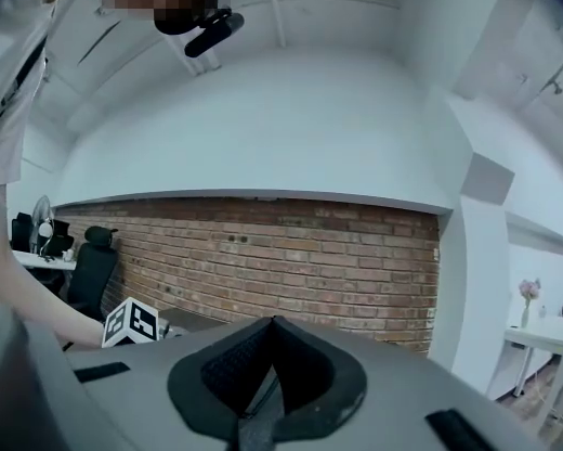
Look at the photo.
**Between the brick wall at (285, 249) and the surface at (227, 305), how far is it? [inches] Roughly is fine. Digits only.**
16

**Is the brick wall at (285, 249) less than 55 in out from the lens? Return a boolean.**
true

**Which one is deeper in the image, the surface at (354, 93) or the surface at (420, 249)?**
surface at (354, 93)

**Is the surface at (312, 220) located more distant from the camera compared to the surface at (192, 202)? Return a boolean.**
false

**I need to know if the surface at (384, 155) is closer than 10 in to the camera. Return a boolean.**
false

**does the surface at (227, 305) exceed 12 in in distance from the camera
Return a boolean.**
true

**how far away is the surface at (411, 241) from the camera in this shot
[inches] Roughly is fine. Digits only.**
28

